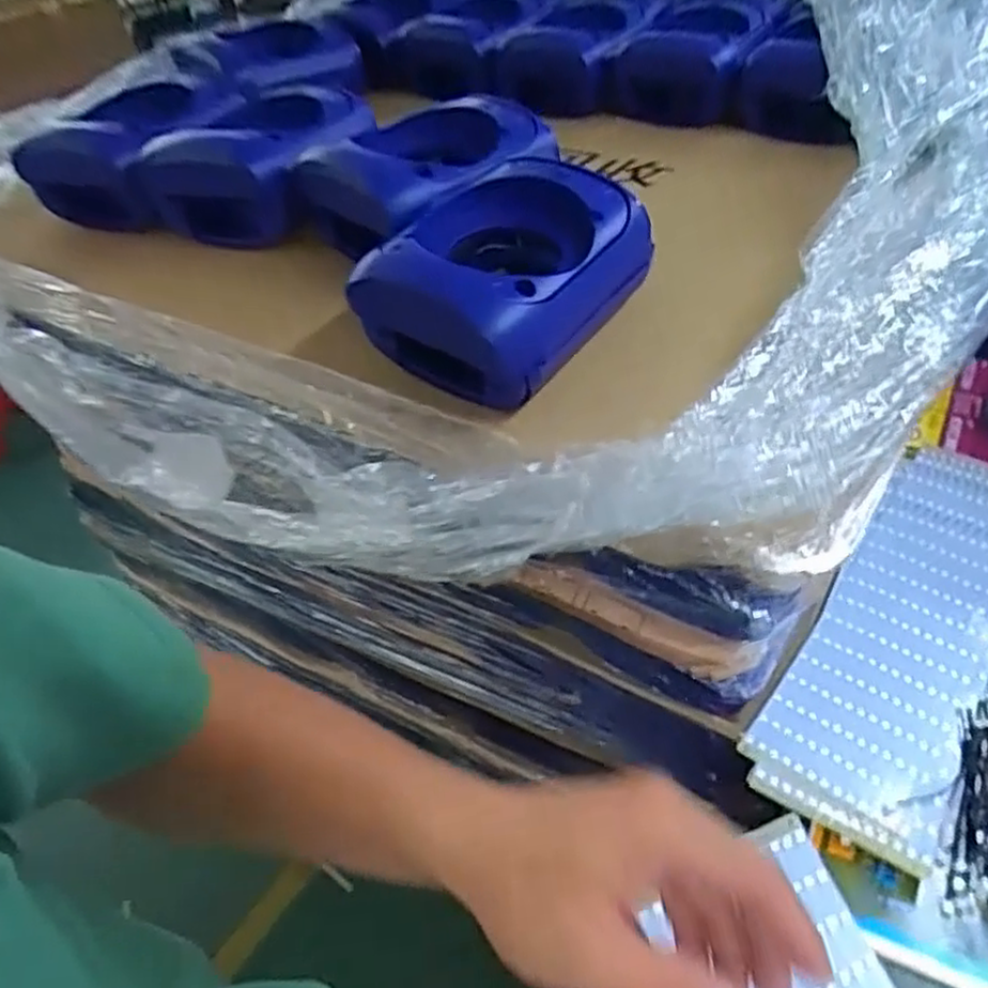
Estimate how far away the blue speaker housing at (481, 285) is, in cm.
65.8
